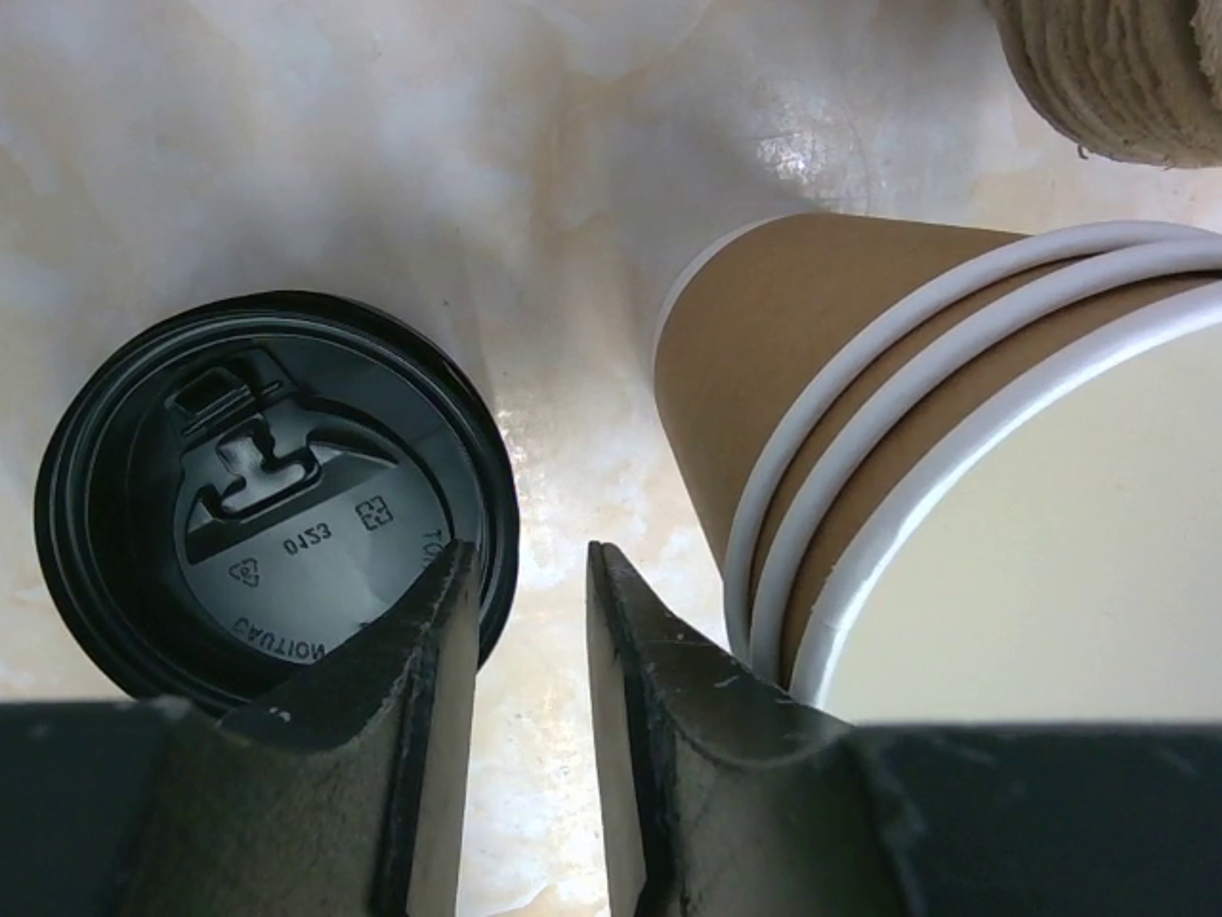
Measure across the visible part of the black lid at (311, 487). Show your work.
Physical size ≈ 9.5 cm
Endpoints: (37, 542), (503, 449)
Apparent size = √((503 − 37)² + (542 − 449)²) = 475 px
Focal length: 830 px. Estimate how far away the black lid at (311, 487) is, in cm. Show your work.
Depth = focal length × physical size ÷ apparent size = 830 × 9.5 ÷ 475 = 16.6 cm
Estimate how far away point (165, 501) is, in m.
0.171
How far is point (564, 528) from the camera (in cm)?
21.1
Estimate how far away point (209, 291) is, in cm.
17.5
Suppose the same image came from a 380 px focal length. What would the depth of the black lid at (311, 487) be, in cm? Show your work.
Depth = focal length × physical size ÷ apparent size = 380 × 9.5 ÷ 475 = 7.6 cm
